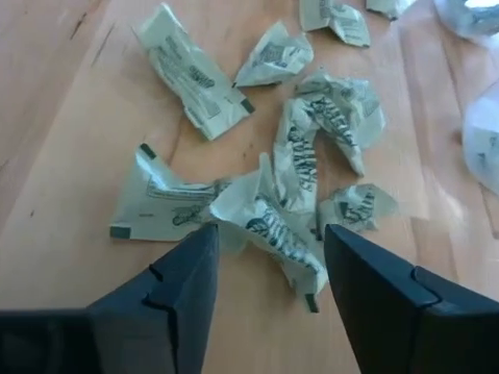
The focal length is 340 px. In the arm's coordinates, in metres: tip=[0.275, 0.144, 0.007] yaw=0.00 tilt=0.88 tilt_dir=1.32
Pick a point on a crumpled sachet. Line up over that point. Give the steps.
Crumpled sachet: at (265, 217)
Going straight down, the gripper lands at: (268, 252)
Offset right in the picture ≈ -0.002 m
Offset up in the picture ≈ 0.012 m
Picture right, in the arm's axes = (cos(yaw), sin(yaw)) = (cos(0.00), sin(0.00)) = (1.000, 0.000)
Picture up, in the arm's axes = (-sin(yaw), cos(yaw)) = (0.000, 1.000)
Move = offset right * picture right + offset up * picture up = -0.002 * (1.000, 0.000) + 0.012 * (0.000, 1.000) = (-0.002, 0.012) m
Goal = tip + move = (0.275, 0.144) + (-0.002, 0.012) = (0.273, 0.156) m
Length of the move = sqrt((-0.002)^2 + 0.012^2) = 0.012 m
Lined up already (within 0.02 m)? 0.012 < 0.02, so yes
